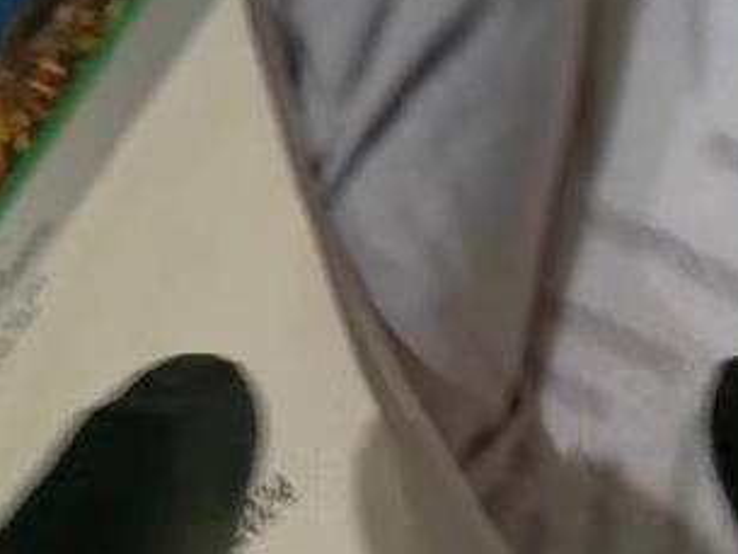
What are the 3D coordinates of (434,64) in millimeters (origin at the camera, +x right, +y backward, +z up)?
(9, -141, 30)

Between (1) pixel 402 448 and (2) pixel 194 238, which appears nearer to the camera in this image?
(1) pixel 402 448

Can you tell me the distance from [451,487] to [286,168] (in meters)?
0.059

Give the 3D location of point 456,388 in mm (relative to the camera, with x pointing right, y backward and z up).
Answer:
(13, -143, -16)

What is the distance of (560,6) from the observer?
14.3 cm

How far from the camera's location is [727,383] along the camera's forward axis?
4.15 inches

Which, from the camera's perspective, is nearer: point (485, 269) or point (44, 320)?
point (485, 269)

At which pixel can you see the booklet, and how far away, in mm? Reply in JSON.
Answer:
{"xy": [216, 233], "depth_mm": 170}

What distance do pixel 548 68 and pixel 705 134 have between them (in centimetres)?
2.4

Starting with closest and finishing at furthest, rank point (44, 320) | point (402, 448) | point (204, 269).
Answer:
point (402, 448)
point (204, 269)
point (44, 320)

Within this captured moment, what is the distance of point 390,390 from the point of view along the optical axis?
0.134 m

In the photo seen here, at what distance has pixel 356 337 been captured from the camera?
0.138 metres

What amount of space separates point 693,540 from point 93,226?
0.141 meters

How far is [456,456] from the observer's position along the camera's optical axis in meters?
0.145

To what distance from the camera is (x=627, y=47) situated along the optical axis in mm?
149

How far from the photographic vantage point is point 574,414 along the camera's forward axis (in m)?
0.146

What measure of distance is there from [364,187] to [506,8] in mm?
33

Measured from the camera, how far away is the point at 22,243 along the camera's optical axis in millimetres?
244
